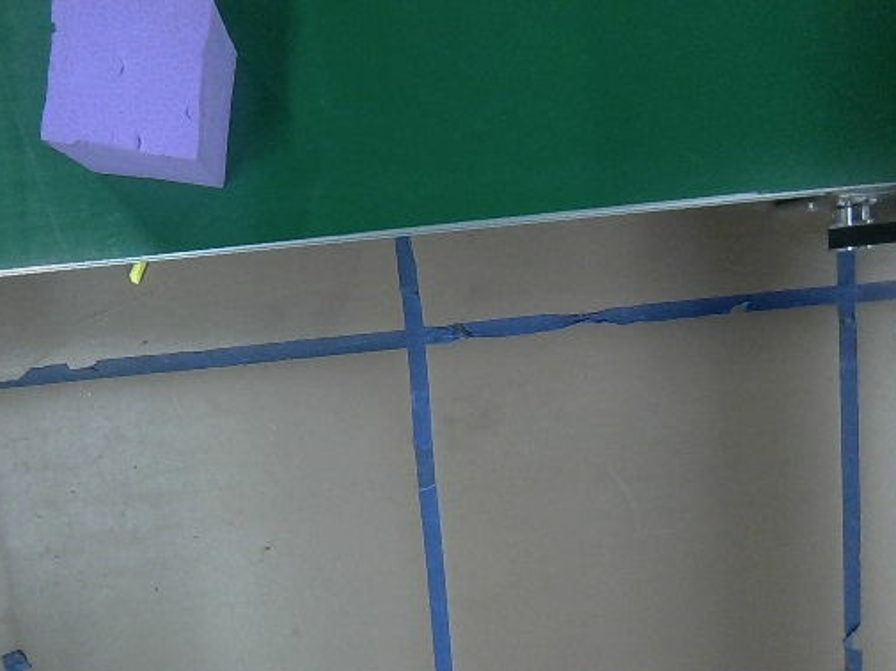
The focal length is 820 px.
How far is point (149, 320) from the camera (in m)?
0.449
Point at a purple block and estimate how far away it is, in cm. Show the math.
Pixel: (142, 70)
Opposite edges: (49, 78), (229, 94)
Size in the image = sqrt((229 - 49)**2 + (94 - 78)**2) = 181 px
Actual size ~ 7.1 cm
Distance from the camera = focal length * actual size / size in the image = 820 * 7.1 / 181 = 32.2 cm
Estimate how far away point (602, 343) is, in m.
0.454
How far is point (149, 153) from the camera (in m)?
0.328
